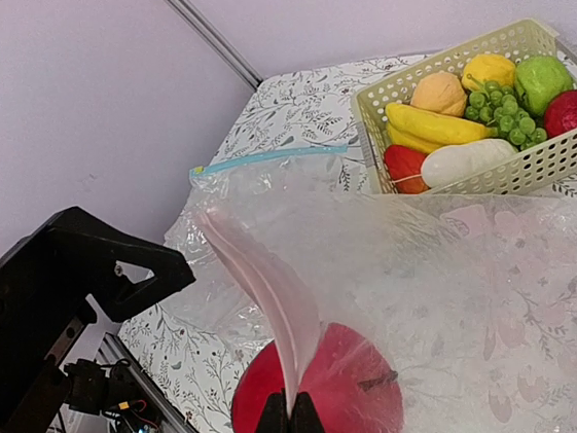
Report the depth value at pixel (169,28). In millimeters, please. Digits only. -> 711
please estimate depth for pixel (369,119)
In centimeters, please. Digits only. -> 45
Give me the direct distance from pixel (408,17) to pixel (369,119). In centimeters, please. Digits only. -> 24
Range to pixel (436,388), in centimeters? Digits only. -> 29
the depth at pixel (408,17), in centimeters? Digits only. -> 51
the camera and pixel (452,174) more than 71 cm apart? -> no
